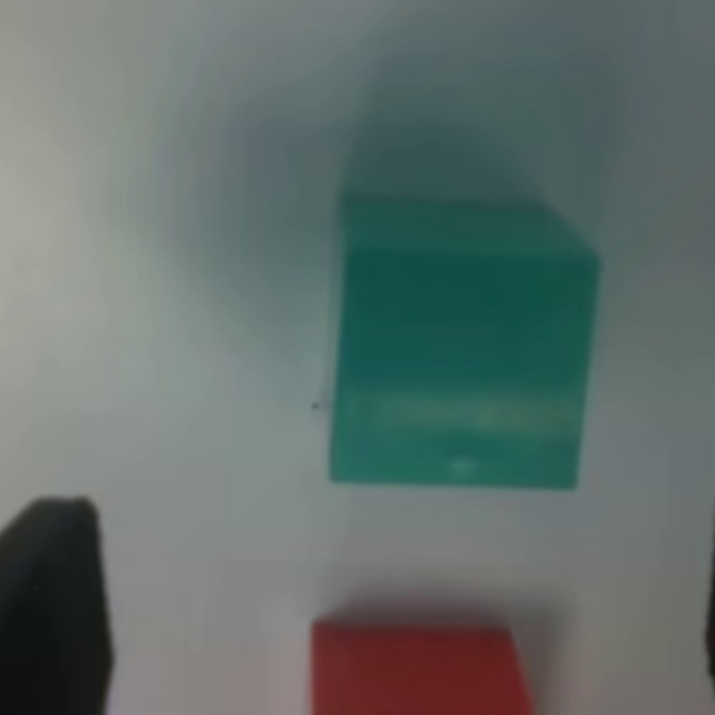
Is the teal block seen at [467, 310] less broad than 7 centimeters? Answer yes or no.
yes
To move the teal block seen at [467, 310] onto the spot where the red block seen at [373, 670] is, which way and how far in camera left/right, up/down and forward/back?
left: 1.4 centimeters, down: 7.0 centimeters, forward: 3.7 centimeters
